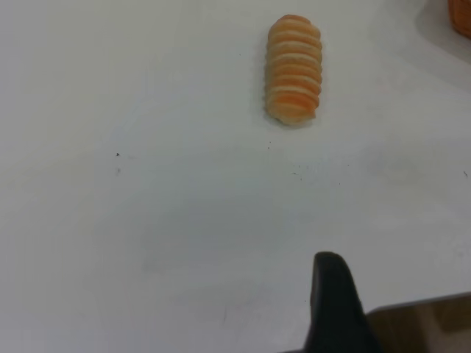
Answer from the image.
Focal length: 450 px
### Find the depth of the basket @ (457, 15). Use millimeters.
Its depth is about 554 millimeters.

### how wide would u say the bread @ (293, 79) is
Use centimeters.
Approximately 6.3 centimeters.

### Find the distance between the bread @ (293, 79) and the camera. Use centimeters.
The bread @ (293, 79) sits about 49.4 centimeters away.

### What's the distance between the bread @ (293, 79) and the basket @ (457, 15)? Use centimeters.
Roughly 23.3 centimeters in a straight line.

